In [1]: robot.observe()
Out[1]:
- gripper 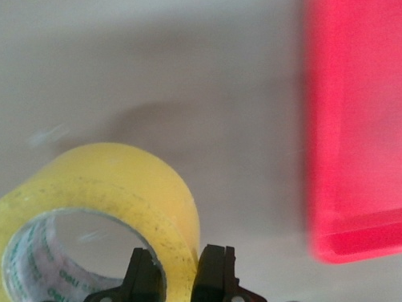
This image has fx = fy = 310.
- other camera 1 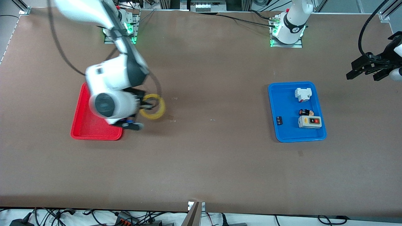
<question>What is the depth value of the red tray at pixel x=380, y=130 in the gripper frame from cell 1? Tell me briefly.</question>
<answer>I'd say 32.5 centimetres.</answer>
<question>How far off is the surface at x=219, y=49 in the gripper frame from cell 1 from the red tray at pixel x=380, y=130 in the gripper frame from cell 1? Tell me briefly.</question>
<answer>Looks like 19.2 centimetres.</answer>
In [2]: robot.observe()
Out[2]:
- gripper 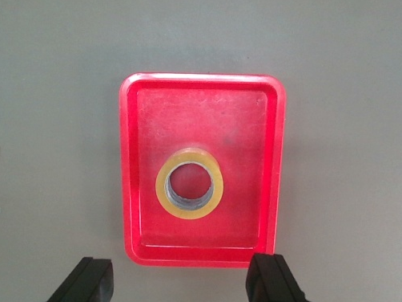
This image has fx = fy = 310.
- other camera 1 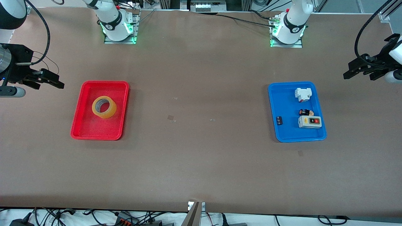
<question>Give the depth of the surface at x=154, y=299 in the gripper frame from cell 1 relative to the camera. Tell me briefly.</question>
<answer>Close to 11.8 centimetres.</answer>
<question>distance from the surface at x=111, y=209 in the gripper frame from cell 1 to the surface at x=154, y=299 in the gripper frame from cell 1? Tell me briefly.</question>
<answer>roughly 3.9 centimetres</answer>
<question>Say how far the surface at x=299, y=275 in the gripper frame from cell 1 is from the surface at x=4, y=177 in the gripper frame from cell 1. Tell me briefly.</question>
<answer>Estimated: 38.0 centimetres.</answer>
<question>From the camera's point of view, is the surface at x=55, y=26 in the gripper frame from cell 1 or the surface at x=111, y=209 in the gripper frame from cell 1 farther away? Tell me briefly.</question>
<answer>The surface at x=55, y=26 in the gripper frame from cell 1 lies farther out.</answer>
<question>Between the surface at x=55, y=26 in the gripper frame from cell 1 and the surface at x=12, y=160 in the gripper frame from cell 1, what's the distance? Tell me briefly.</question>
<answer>I get 14.1 centimetres.</answer>
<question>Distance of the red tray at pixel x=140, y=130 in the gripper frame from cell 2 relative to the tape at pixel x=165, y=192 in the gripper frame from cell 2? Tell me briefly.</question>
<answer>About 11.9 centimetres apart.</answer>
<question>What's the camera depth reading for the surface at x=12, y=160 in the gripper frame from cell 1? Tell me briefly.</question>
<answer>Looks like 31.0 centimetres.</answer>
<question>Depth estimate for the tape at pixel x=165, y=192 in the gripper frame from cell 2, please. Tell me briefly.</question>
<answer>Maybe 49.9 centimetres.</answer>
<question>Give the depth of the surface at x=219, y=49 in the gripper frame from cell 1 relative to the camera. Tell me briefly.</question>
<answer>27.9 centimetres from the camera.</answer>
